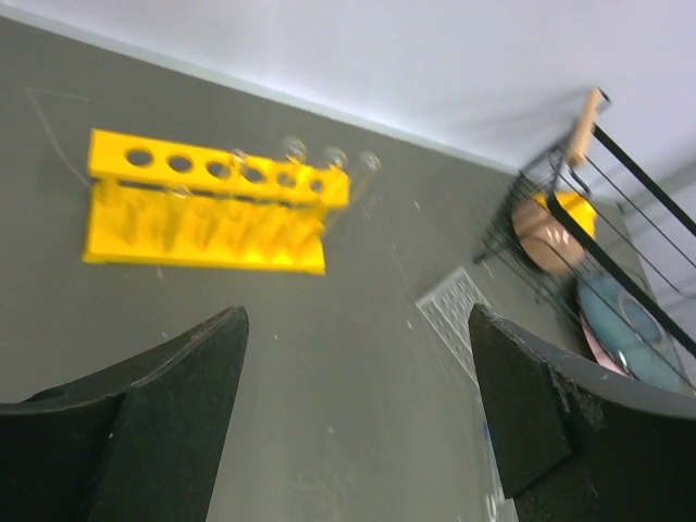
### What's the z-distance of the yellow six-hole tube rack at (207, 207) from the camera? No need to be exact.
0.43 m.

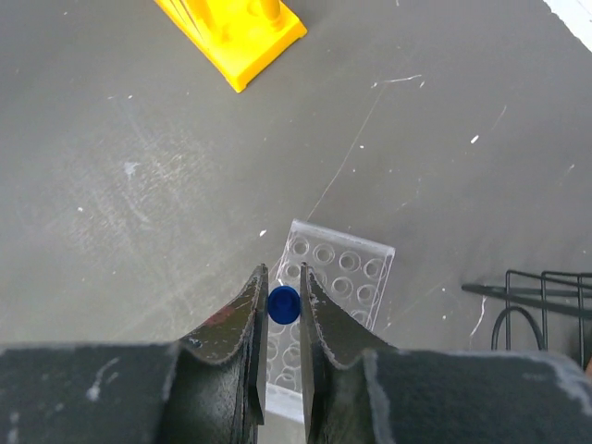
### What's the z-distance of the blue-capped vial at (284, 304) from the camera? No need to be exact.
0.13 m.

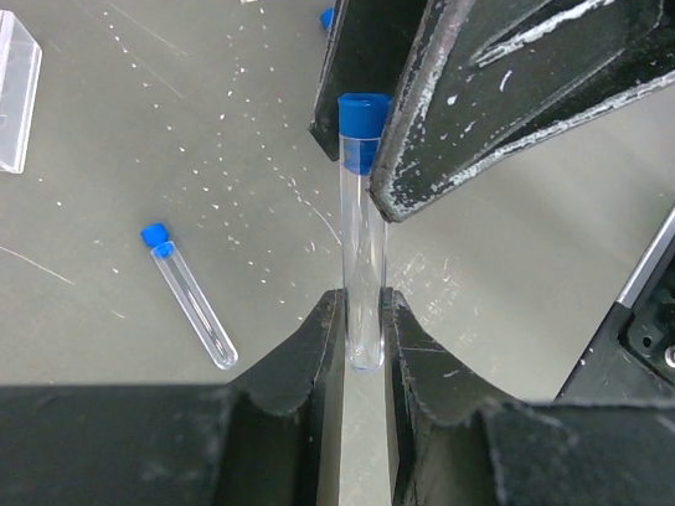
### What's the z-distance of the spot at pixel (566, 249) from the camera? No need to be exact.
0.32 m.

